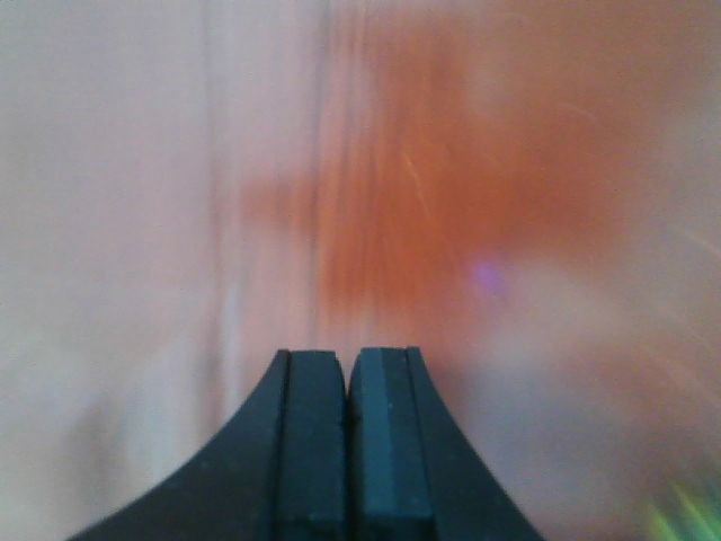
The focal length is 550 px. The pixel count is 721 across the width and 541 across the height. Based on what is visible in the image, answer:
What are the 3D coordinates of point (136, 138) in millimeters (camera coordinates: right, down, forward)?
(-66, -34, 176)

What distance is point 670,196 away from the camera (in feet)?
0.577

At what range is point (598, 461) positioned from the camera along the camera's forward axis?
0.216 m

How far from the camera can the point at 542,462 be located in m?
0.218

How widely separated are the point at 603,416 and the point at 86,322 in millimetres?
190

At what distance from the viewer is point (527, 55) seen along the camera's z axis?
0.163 meters

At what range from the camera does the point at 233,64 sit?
16.6cm

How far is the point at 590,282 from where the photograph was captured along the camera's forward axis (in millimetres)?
188

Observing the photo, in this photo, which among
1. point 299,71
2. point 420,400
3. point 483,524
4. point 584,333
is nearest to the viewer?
point 483,524

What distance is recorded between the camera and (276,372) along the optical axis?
10.2 centimetres

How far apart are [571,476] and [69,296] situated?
0.199m

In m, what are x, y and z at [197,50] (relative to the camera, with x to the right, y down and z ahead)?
(-0.044, -0.058, 0.165)

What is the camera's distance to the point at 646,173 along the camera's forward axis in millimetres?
174

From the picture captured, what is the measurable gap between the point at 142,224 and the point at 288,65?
2.81 inches

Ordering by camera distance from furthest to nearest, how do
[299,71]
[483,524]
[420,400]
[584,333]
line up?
[584,333] > [299,71] > [420,400] > [483,524]

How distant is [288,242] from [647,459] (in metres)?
0.158

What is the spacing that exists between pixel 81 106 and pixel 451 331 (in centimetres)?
14.2

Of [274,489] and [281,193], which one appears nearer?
[274,489]

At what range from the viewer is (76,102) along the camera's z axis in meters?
0.172

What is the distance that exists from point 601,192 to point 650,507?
0.433 feet

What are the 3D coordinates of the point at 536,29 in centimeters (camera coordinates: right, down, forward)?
(5.4, -6.2, 16.1)

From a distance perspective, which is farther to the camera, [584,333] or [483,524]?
[584,333]

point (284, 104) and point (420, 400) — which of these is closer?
point (420, 400)
